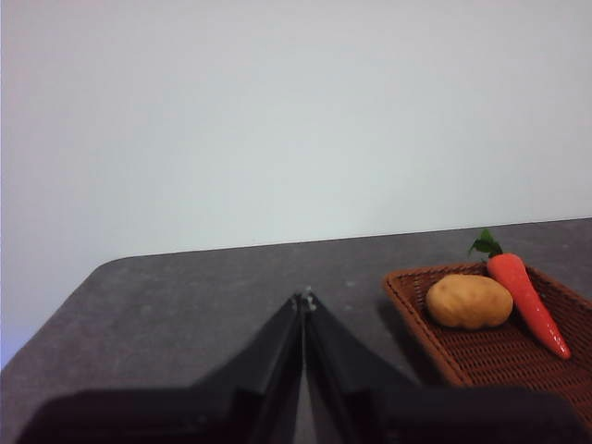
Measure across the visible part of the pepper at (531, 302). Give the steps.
Actual size ≈ 17.2 cm
Endpoints: (480, 237), (569, 349)
Size in the image = sqrt((569 - 480)^2 + (349 - 237)^2) = 143 px
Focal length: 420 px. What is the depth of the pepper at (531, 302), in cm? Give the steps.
Distance from the camera = focal length * actual size / size in the image = 420 * 17.2 / 143 = 50.5 cm
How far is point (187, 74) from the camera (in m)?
0.698
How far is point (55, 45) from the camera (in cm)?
66.1
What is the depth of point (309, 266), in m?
0.709
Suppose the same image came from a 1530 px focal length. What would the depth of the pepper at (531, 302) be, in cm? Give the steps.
Distance from the camera = focal length * actual size / size in the image = 1530 * 17.2 / 143 = 184.0 cm
